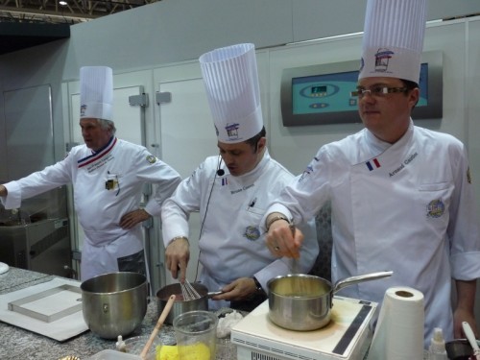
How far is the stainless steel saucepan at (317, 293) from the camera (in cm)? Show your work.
Opposite edges: (270, 279), (391, 275)
Physical size ≈ 25.9 cm
Apparent size = √((391 - 270)² + (279 - 275)²) = 121 px
Focal length ≈ 420 px
Distance from the camera = focal length × physical size / apparent size = 420 × 25.9 / 121 = 89.9 cm
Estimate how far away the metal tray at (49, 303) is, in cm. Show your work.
Opposite edges: (9, 310), (79, 287)
Physical size ≈ 24.3 cm
Apparent size = √((79 - 9)² + (310 - 287)²) = 74 px
Distance from the camera = focal length × physical size / apparent size = 420 × 24.3 / 74 = 137.9 cm
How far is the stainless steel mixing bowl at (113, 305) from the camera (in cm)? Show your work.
Opposite edges: (82, 303), (147, 303)
Physical size ≈ 17.2 cm
Apparent size = 147 - 82 = 65 px
Distance from the camera = focal length × physical size / apparent size = 420 × 17.2 / 65 = 111.1 cm
